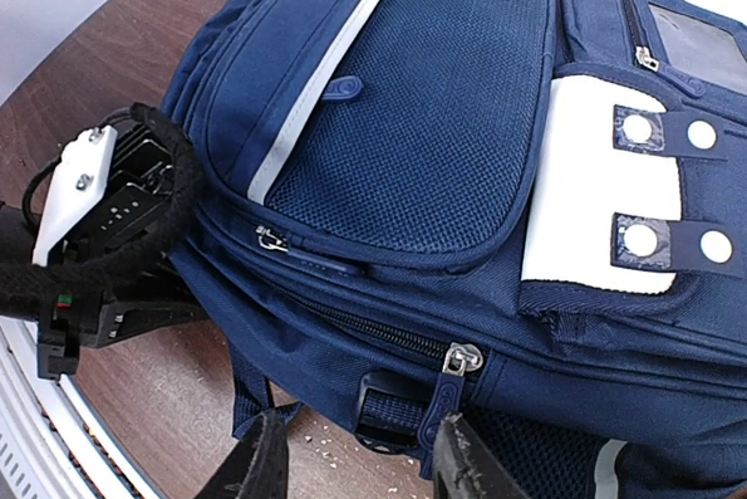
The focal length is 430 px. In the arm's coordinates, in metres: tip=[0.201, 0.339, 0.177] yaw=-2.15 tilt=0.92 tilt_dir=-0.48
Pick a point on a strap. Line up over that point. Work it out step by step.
Strap: at (254, 401)
Where the gripper would land: (381, 426)
Gap right in the picture ≈ -0.089 m
Gap up in the picture ≈ 0.014 m
Picture right, in the arm's axes = (cos(yaw), sin(yaw)) = (cos(-2.15), sin(-2.15)) = (-0.547, -0.837)
Picture up, in the arm's axes = (-sin(yaw), cos(yaw)) = (0.837, -0.547)
Move = gap right × picture right + gap up × picture up = -0.089 × (-0.547, -0.837) + 0.014 × (0.837, -0.547) = (0.060, 0.067) m
New position = tip + move = (0.201, 0.339) + (0.060, 0.067) = (0.261, 0.406) m
Distance to move = √(0.060² + 0.067²) = 0.090 m
Lined up before moving (within 0.02 m)? 0.090 ≥ 0.02, so no
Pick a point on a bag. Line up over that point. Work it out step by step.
Bag: at (472, 152)
Where the gripper would land: (381, 426)
Gap right in the picture ≈ 0.043 m
Gap up in the picture ≈ 0.099 m
Picture right, in the arm's axes = (cos(yaw), sin(yaw)) = (cos(-2.15), sin(-2.15)) = (-0.547, -0.837)
Picture up, in the arm's axes = (-sin(yaw), cos(yaw)) = (0.837, -0.547)
Move = gap right × picture right + gap up × picture up = 0.043 × (-0.547, -0.837) + 0.099 × (0.837, -0.547) = (0.059, -0.090) m
New position = tip + move = (0.201, 0.339) + (0.059, -0.090) = (0.260, 0.249) m
Distance to move = √(0.059² + (-0.090)²) = 0.108 m
Lined up before moving (within 0.02 m)? 0.108 ≥ 0.02, so no
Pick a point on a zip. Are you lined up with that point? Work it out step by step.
Zip: at (684, 81)
Where the gripper would land: (381, 426)
Gap right in the picture ≈ 0.177 m
Gap up in the picture ≈ 0.143 m
Picture right, in the arm's axes = (cos(yaw), sin(yaw)) = (cos(-2.15), sin(-2.15)) = (-0.547, -0.837)
Picture up, in the arm's axes = (-sin(yaw), cos(yaw)) = (0.837, -0.547)
Move = gap right × picture right + gap up × picture up = 0.177 × (-0.547, -0.837) + 0.143 × (0.837, -0.547) = (0.023, -0.226) m
New position = tip + move = (0.201, 0.339) + (0.023, -0.226) = (0.224, 0.113) m
Distance to move = √(0.023² + (-0.226)²) = 0.227 m
Lined up (within 0.02 m)? 0.227 ≥ 0.02, so no
